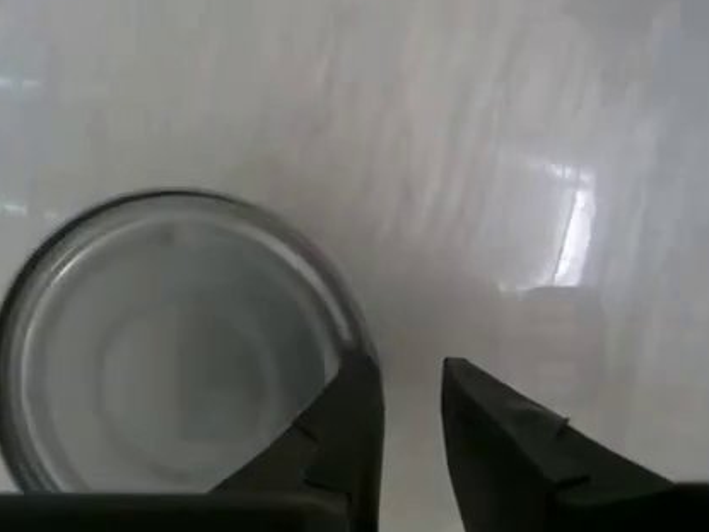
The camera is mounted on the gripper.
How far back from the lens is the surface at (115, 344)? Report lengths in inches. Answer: The camera is 5.5 inches from the surface at (115, 344).
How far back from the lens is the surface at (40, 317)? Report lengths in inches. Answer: The camera is 5.4 inches from the surface at (40, 317).
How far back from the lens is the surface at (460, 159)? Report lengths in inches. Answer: The camera is 5.6 inches from the surface at (460, 159).
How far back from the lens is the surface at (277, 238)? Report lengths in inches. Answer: The camera is 5.6 inches from the surface at (277, 238).
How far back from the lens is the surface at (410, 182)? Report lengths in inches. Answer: The camera is 5.7 inches from the surface at (410, 182).
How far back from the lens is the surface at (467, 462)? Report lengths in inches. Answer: The camera is 3.2 inches from the surface at (467, 462).
